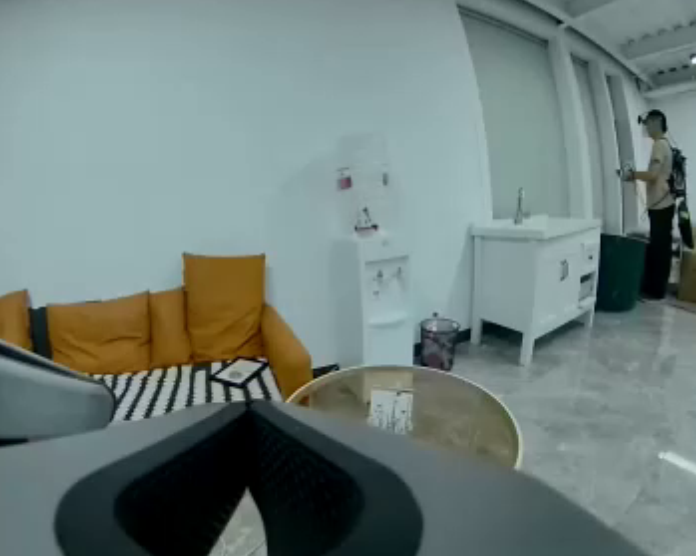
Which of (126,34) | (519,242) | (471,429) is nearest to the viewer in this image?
(471,429)

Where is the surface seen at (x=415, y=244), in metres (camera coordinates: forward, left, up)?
(1.806, -0.396, 0.192)

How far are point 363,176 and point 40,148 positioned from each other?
156.5cm

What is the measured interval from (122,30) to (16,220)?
1117mm

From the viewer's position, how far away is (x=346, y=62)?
4.842ft

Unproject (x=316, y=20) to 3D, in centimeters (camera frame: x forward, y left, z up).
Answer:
(136.4, 7.8, 142.1)

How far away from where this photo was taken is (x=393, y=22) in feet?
5.172

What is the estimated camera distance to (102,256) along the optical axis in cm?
106.9

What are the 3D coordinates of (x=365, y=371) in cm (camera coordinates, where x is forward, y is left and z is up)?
(101.5, -6.7, -30.9)

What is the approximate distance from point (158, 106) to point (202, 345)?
1150mm

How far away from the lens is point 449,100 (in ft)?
5.950

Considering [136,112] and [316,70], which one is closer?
[136,112]

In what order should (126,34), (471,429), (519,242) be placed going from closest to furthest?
(471,429), (126,34), (519,242)

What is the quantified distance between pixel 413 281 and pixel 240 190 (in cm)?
111.5

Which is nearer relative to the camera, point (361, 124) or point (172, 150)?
point (172, 150)

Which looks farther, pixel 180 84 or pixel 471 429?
pixel 180 84

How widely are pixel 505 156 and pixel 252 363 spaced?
232.8 centimetres

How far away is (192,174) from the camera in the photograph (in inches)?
47.88

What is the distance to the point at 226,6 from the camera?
1.137 m

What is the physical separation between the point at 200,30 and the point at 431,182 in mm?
1535

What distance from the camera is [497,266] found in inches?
73.92

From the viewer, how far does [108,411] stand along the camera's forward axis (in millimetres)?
92

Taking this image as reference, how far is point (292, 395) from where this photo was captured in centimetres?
85.6
